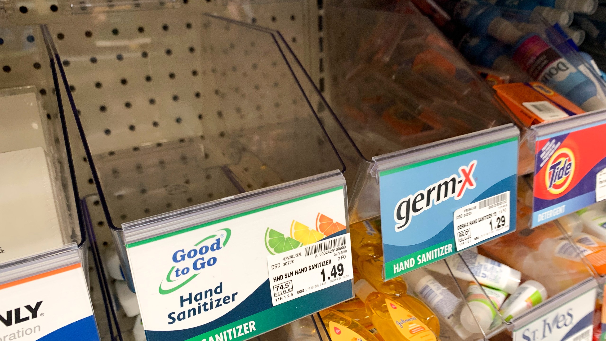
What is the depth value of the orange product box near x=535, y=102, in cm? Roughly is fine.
Around 48cm.
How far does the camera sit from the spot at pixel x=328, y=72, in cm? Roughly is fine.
Approximately 63cm.
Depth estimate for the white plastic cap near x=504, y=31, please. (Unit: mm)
Close to 570mm.
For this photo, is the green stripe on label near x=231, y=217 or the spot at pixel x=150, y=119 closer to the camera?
The green stripe on label near x=231, y=217 is closest.
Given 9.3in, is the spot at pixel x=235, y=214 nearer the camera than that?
no
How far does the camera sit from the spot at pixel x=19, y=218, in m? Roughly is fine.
Its depth is about 0.35m.
